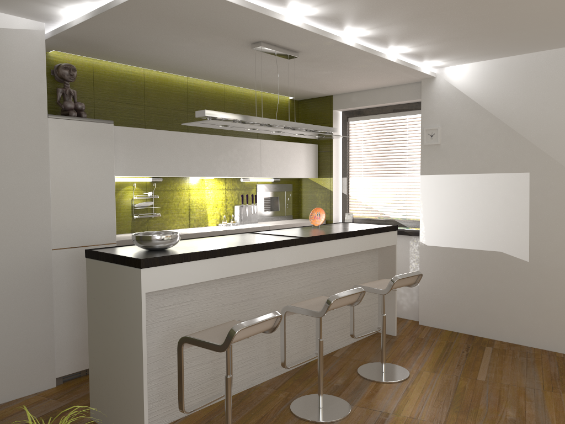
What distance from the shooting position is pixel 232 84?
548cm

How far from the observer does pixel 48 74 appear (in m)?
4.11

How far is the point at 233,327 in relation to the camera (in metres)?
2.44

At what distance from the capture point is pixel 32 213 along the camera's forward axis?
360 centimetres

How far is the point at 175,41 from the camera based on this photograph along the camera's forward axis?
3815 mm

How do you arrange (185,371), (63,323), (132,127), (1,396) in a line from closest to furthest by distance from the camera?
(185,371), (1,396), (63,323), (132,127)

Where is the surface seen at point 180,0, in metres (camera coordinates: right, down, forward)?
(-0.62, -1.28, 2.97)

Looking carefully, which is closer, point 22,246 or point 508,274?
point 22,246

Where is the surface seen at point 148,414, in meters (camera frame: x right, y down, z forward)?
(-0.84, 1.27, 3.07)

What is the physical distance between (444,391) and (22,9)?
405 cm

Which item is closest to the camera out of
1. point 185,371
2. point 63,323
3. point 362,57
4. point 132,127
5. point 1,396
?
point 185,371

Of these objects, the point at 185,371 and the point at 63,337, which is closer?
the point at 185,371

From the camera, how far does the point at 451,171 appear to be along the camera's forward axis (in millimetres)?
5081

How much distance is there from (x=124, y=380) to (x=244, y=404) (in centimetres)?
92

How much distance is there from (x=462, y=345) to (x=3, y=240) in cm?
405

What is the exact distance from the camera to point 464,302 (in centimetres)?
505

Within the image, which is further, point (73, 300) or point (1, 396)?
point (73, 300)

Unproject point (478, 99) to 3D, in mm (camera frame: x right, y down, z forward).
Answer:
(1948, -1121, 4860)

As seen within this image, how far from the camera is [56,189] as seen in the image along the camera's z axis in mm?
3729

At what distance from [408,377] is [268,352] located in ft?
3.71

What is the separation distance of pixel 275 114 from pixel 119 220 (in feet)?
8.24

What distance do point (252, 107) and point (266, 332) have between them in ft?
12.1

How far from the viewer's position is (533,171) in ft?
14.9
